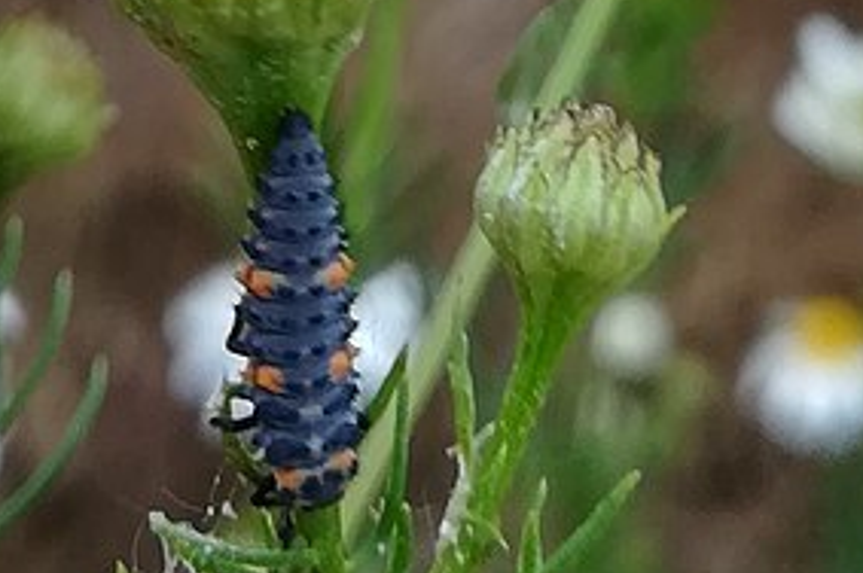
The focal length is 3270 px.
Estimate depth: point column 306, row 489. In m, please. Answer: approx. 0.090 m
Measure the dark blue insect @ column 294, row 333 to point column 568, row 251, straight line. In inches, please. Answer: approx. 0.5 in
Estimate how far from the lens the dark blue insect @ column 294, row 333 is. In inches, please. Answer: approx. 3.4 in
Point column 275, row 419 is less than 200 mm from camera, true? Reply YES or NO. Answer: YES
